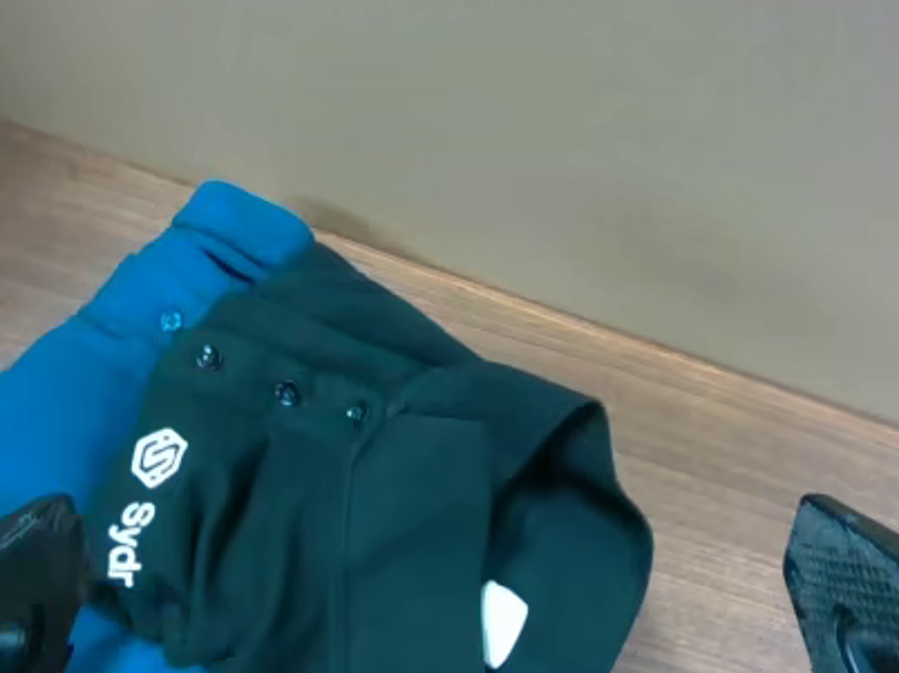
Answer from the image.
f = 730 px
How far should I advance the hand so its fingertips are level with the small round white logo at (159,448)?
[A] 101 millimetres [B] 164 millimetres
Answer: [B]
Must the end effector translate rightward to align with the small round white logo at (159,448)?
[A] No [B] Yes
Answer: [A]
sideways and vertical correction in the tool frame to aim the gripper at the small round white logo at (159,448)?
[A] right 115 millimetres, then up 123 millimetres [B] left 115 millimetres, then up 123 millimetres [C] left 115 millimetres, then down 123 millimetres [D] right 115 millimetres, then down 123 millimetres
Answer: [C]
